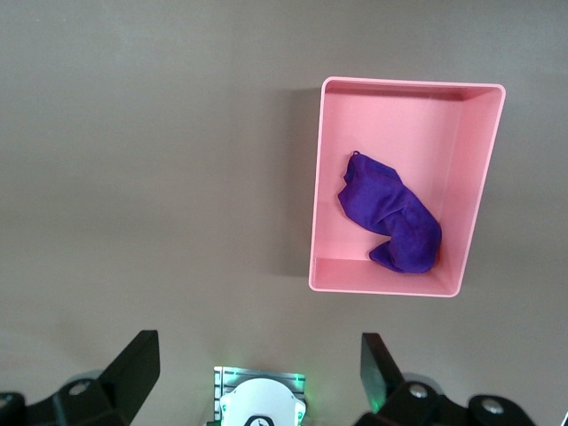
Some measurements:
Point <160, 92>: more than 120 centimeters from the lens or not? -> No
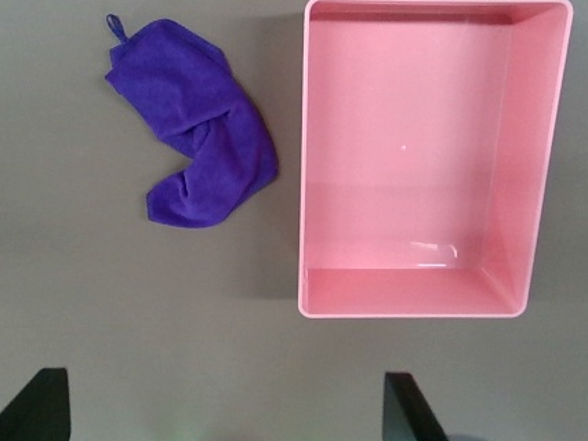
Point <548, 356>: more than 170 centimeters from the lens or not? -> No
